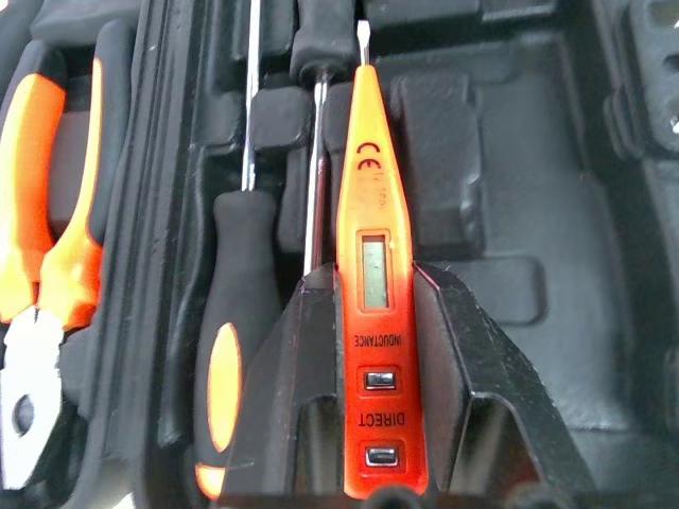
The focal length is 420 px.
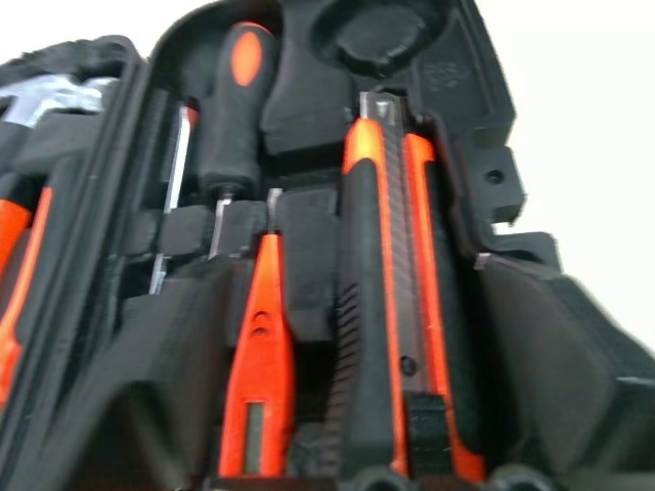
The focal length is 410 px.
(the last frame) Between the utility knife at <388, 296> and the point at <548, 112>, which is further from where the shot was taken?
The point at <548, 112>.
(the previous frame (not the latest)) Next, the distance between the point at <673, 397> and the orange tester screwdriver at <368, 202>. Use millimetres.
Around 82 millimetres.
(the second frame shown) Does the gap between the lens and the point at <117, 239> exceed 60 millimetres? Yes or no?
Yes.
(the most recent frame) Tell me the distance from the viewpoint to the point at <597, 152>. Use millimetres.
Around 129 millimetres.
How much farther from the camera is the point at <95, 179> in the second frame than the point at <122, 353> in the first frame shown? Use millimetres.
37 millimetres.
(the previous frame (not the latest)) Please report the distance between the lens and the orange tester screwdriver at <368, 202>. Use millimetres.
Around 97 millimetres.
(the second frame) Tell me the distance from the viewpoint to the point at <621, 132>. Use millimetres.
Around 130 millimetres.
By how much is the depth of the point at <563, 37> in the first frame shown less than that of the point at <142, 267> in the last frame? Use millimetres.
24 millimetres.
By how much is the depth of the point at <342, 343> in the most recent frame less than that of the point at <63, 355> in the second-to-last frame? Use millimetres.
20 millimetres.
